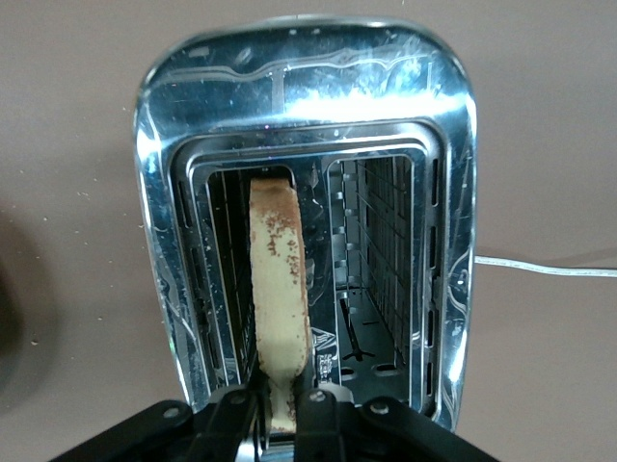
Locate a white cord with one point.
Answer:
(544, 268)

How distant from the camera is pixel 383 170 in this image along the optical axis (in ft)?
0.725

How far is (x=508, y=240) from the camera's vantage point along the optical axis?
1.220 ft

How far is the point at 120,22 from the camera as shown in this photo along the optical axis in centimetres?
29.6

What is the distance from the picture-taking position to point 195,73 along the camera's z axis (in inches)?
5.70

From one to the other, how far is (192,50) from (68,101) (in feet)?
0.764

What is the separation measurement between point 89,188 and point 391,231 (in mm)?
276

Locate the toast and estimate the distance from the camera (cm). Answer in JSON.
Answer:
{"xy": [277, 289], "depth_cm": 13.0}

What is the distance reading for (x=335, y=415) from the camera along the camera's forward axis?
0.108 m

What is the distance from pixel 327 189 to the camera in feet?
0.535

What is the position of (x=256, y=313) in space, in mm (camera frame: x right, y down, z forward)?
(-19, 29, 132)

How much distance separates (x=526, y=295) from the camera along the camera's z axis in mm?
393

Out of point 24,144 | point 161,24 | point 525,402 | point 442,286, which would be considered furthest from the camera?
point 525,402

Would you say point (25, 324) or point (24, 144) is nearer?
point (24, 144)

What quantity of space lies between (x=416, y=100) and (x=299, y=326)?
102mm

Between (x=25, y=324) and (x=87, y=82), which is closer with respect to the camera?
(x=87, y=82)

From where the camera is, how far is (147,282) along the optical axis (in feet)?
1.196

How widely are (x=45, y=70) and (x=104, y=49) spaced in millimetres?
52

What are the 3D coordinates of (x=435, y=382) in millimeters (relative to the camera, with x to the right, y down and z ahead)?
(68, 82, 203)
